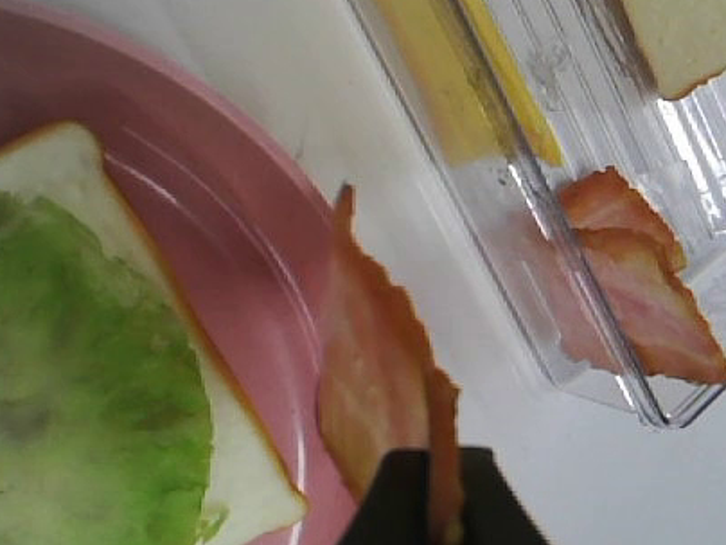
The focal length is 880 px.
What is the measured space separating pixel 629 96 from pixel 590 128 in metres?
0.02

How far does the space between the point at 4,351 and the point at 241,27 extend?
0.349 feet

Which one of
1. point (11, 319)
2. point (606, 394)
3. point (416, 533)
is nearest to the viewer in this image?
point (416, 533)

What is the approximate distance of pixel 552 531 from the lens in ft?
0.92

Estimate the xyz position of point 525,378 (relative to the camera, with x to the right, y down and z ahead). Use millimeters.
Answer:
(52, 34, 278)

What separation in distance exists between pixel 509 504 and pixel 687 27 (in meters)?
0.22

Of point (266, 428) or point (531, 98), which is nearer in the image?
point (531, 98)

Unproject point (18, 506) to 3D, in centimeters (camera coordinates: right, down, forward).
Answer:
(-6.9, 4.7, 18.6)

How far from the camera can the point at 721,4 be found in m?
0.27

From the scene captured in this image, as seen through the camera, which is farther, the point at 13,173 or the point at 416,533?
the point at 13,173

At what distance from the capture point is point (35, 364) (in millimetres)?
186

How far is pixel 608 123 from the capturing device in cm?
29.2

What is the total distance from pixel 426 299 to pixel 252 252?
60 mm

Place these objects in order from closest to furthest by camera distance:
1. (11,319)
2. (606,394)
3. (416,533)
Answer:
(416,533)
(11,319)
(606,394)

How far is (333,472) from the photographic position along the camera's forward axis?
23.4cm

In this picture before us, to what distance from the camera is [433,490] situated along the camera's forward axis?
0.10 m

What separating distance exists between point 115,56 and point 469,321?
0.417 feet

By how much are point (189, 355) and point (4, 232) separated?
1.76 inches

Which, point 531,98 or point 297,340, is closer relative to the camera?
point 531,98

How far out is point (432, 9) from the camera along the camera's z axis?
218mm

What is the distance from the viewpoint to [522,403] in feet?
0.91

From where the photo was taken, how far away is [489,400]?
271 millimetres

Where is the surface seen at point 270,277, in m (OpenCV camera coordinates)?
(-0.024, 0.001, 0.230)
